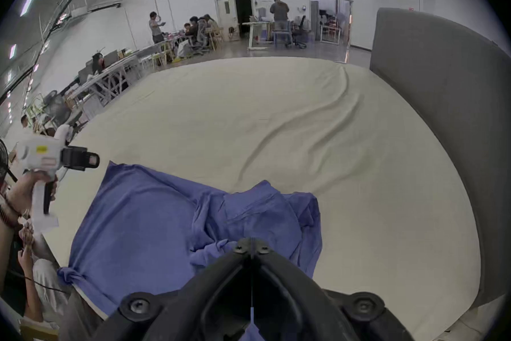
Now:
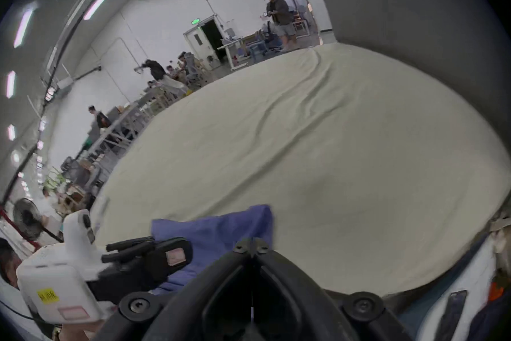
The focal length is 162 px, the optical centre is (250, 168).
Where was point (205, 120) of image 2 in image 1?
[192, 111]
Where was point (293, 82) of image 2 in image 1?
[311, 104]
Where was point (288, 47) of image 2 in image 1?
[313, 48]
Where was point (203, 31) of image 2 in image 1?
[235, 1]
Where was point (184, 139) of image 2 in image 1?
[161, 128]
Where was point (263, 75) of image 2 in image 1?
[279, 76]
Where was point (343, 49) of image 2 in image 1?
[376, 83]
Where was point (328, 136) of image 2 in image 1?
[329, 220]
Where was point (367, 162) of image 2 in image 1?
[355, 276]
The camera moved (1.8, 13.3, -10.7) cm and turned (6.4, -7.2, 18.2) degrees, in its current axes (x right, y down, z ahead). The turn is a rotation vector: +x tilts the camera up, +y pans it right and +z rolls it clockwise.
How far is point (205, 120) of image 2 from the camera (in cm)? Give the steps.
Match in image 1: (192, 111)
Lens distortion: too large to triangulate
Estimated depth ≈ 68.0 cm
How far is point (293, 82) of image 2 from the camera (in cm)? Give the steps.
Match in image 1: (311, 104)
Lens distortion: too large to triangulate
Estimated depth ≈ 59.3 cm
